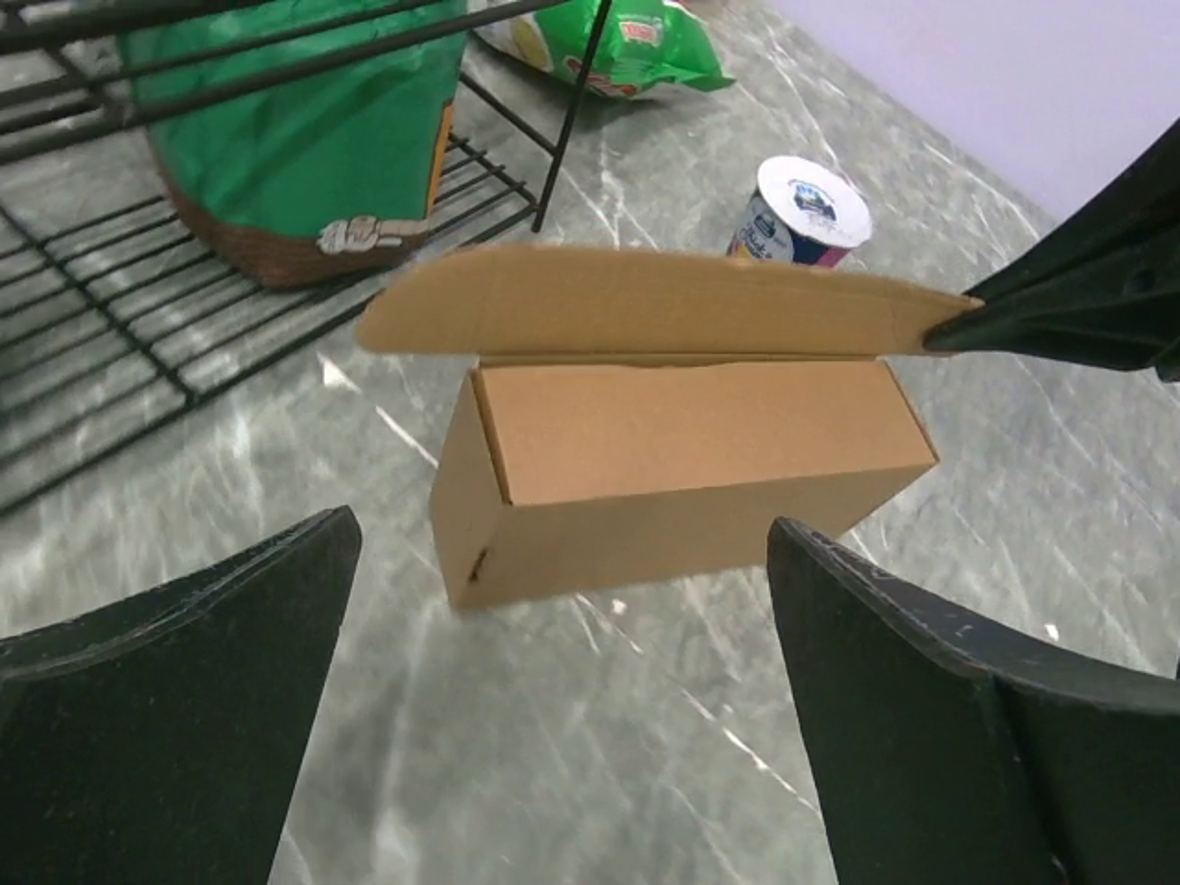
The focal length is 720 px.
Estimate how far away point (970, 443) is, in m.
0.44
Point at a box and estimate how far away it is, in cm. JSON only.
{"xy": [660, 404], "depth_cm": 24.4}
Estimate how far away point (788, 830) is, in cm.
28.0
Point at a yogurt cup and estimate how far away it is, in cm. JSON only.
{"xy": [804, 216], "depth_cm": 39.1}
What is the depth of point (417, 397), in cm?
33.0
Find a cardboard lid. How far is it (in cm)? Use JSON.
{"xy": [489, 299], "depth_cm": 19.8}
